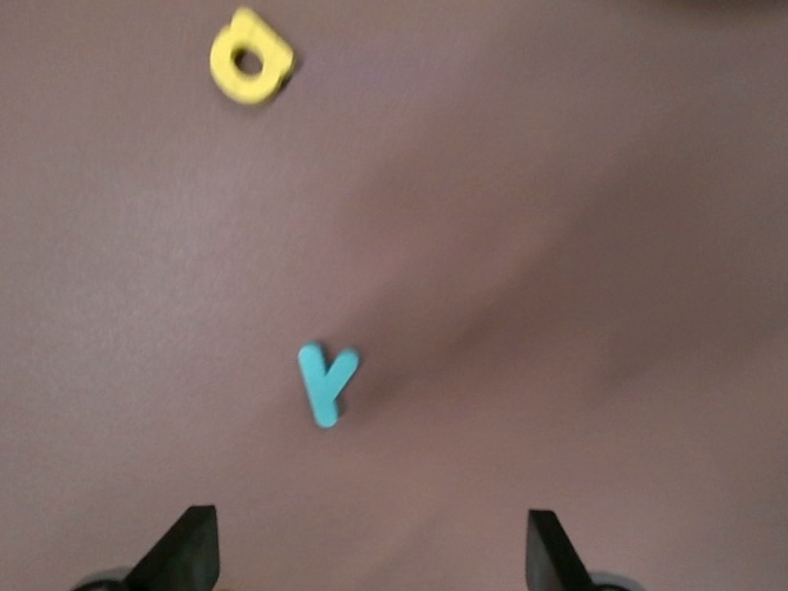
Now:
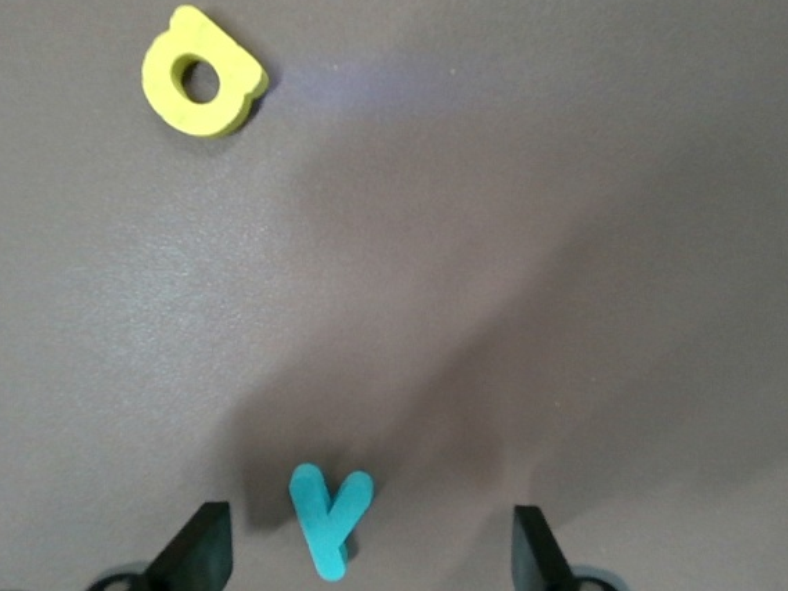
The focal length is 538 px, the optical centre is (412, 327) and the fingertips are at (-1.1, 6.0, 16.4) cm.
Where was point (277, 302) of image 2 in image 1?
[295, 221]
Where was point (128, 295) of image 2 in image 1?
[186, 213]
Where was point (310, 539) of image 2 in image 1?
[311, 395]
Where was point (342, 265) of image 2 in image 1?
[343, 195]
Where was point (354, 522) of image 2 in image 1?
[344, 383]
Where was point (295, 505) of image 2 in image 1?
[301, 371]
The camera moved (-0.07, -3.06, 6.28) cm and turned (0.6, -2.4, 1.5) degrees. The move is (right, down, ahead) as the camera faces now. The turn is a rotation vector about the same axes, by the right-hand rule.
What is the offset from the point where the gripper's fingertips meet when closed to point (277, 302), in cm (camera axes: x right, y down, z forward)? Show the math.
Same point in image 1: (295, 221)
Lens distortion: small
With the camera's turn undone = (295, 221) rotated by (-0.6, 2.4, -1.5) degrees = (316, 230)
Shift in y = 230 - 302 = -72 px
Pixels from centre = 230 - 327 = -97 px
Depth = (focal length * move down - pixels from centre * move ahead) / shift = (538 * (-3.06) - (-97) * 6.28) / (-72) = (-1646.28 - (-609.16)) / (-72) = -1037.12 / (-72) = 14.4 cm
Right of the camera = (x - centre x) * depth / focal length = (277 - 412) * 14.4 / 538 = -3.6 cm
Down from the camera = (y - centre y) * depth / focal length = (302 - 327) * 14.4 / 538 = -0.7 cm
Offset = (right, down, depth) - fingertips = (-3.6, -0.7, 14.4) - (-1.1, 6.0, 16.4) = (-2.5, -6.7, -2.0) cm
Between the fingers? no
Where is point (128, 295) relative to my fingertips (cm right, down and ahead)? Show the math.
Same point in image 1: (186, 213)
Lens distortion: small
With the camera's turn undone = (186, 213) rotated by (-0.6, 2.4, -1.5) degrees = (210, 226)
Shift in x = 210 - 128 = 82 px
Pixels from centre = 210 - 412 = -202 px
Depth = (focal length * move right - pixels from centre * move ahead) / shift = (538 * (-0.07) - (-202) * 6.28) / 82 = (-37.66 - (-1268.56)) / 82 = 1230.9 / 82 = 15.0 cm
Right of the camera = (x - centre x) * depth / focal length = (128 - 412) * 15.0 / 538 = -7.9 cm
Down from the camera = (y - centre y) * depth / focal length = (295 - 327) * 15.0 / 538 = -0.9 cm
Offset = (right, down, depth) - fingertips = (-7.9, -0.9, 15.0) - (-1.1, 6.0, 16.4) = (-6.8, -6.9, -1.4) cm
Between the fingers? no
